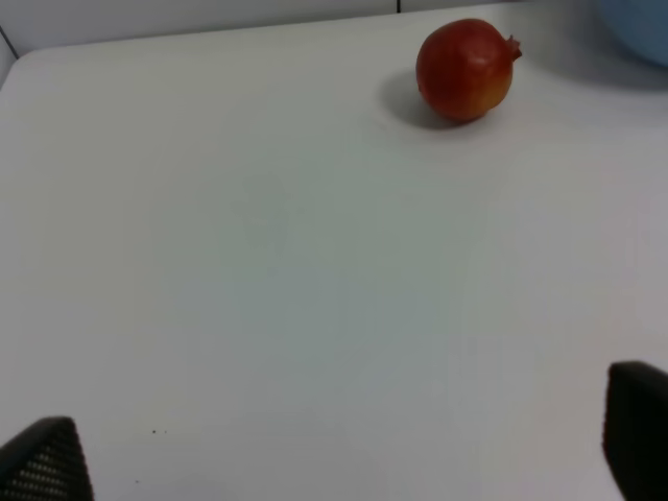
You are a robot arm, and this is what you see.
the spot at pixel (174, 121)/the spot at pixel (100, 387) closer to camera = The spot at pixel (100, 387)
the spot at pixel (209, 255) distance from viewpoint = 462 mm
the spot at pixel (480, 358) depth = 393 mm
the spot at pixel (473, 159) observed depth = 512 mm
